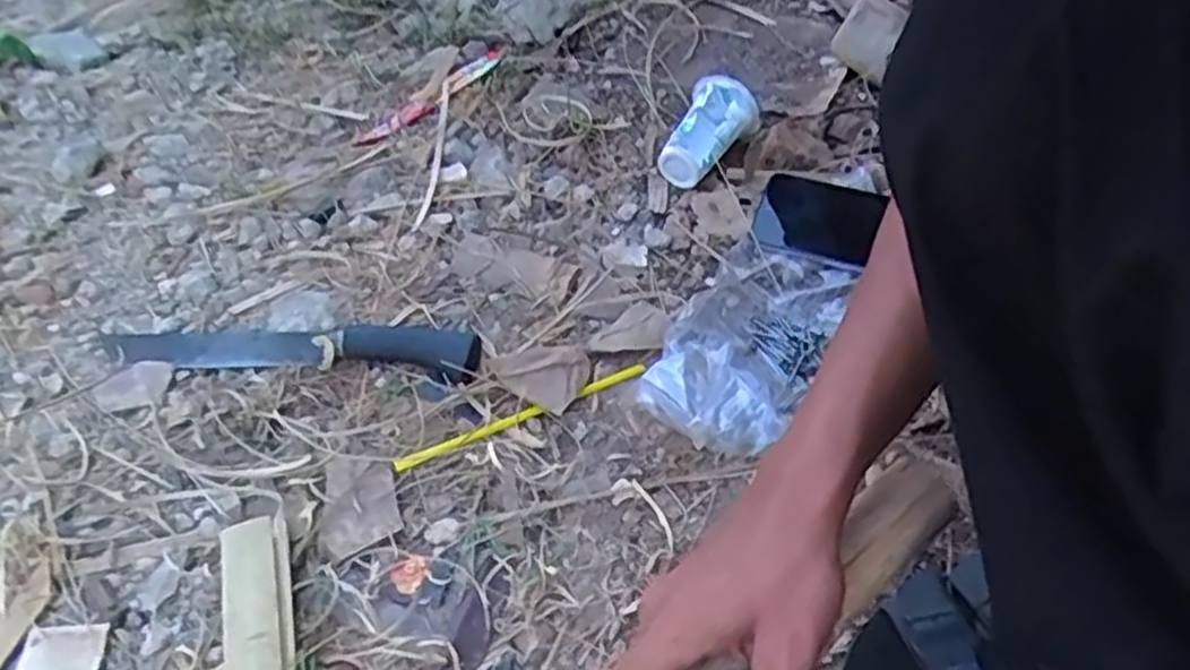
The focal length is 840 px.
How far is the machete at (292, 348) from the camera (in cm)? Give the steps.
Endpoints: (105, 337), (481, 358)
Actual size ~ 28.4 cm
Size in the image = sqrt((481 - 105)**2 + (358 - 337)**2) = 377 px
Depth = focal length * actual size / size in the image = 840 * 28.4 / 377 = 63.3 cm
